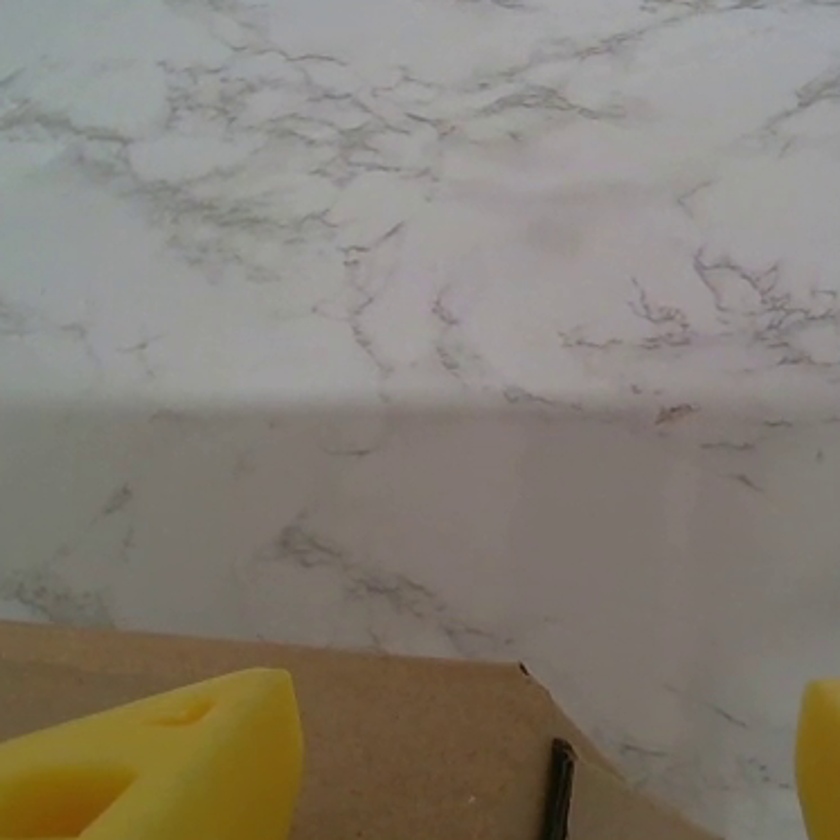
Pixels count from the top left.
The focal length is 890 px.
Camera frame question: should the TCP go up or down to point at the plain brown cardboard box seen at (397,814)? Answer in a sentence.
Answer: The answer is down.
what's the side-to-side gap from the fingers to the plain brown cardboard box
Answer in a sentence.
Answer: It's 1.6cm to the left.
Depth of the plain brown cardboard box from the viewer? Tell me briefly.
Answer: About 9.5cm.
